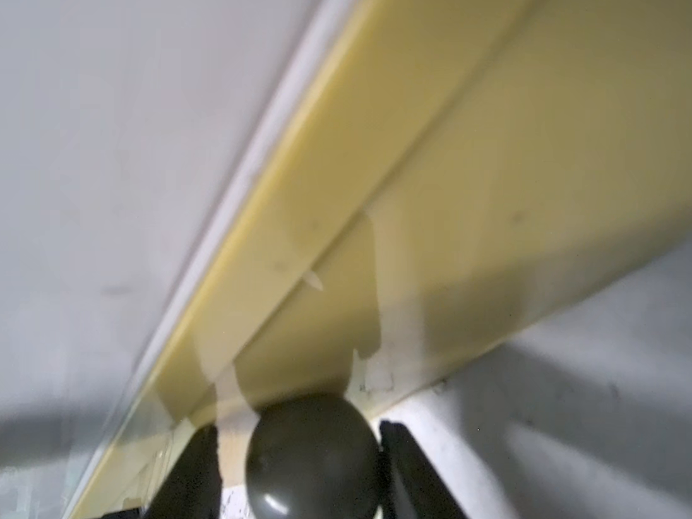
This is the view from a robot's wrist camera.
the dark knob at (x=309, y=483) z-depth (mm): 78
sideways move to the dark knob at (x=309, y=483) (mm; count left as positive): -3
